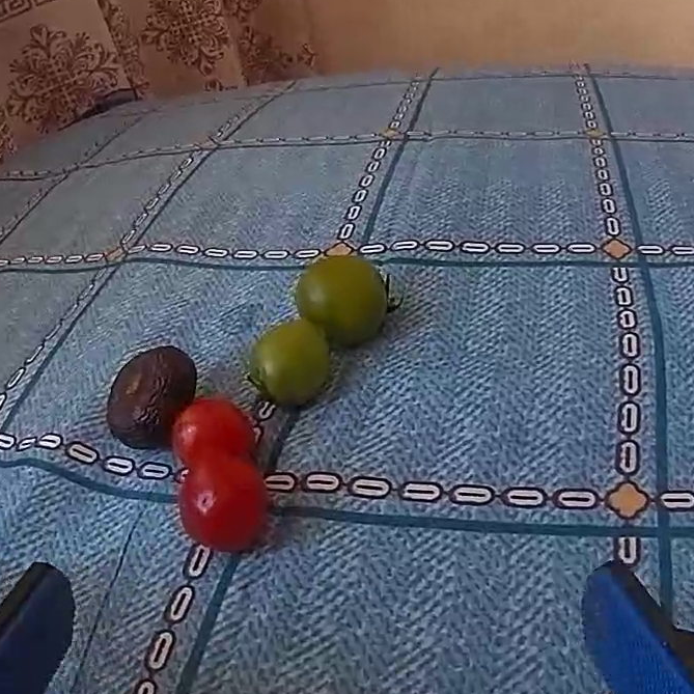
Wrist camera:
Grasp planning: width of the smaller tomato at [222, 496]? ~2.6 centimetres.
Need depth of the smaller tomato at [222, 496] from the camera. ~18.3 centimetres.
